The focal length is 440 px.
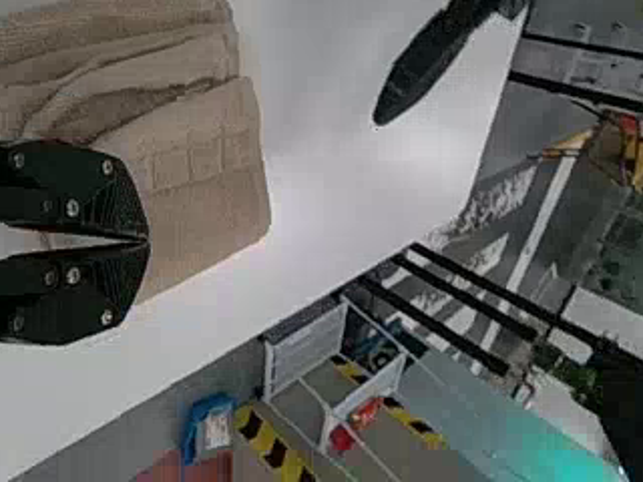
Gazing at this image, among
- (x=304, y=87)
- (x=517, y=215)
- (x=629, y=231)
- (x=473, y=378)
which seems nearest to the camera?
(x=304, y=87)

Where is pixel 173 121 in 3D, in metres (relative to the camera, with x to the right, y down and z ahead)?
(-0.104, -0.084, 0.301)

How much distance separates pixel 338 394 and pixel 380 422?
0.253 metres

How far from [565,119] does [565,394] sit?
277.07 inches

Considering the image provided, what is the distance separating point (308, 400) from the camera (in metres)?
2.247

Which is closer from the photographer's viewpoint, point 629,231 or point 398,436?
point 398,436

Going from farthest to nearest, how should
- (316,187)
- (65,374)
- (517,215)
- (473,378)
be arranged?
(517,215)
(473,378)
(316,187)
(65,374)

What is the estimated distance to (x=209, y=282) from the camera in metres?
0.441

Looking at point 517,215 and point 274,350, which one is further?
point 517,215

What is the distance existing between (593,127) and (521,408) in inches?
146.18

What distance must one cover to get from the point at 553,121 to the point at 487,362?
8.771 ft

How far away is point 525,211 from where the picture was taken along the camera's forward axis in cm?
448.8

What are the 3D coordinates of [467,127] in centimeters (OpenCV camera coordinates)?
(23.0, -18.1, 70.6)

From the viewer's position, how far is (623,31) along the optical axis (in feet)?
12.313

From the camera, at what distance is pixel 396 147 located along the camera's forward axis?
58.8 cm

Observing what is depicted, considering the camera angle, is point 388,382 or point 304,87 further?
point 388,382

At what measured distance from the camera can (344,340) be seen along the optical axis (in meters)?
2.642

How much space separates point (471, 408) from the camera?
2294mm

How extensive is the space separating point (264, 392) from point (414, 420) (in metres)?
0.778

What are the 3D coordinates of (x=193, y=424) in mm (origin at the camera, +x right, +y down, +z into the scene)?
(-557, 801, 1866)

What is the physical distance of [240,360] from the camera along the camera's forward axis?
2022 millimetres

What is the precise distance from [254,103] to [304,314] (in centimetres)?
194.3

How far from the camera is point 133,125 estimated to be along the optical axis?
28.0 centimetres
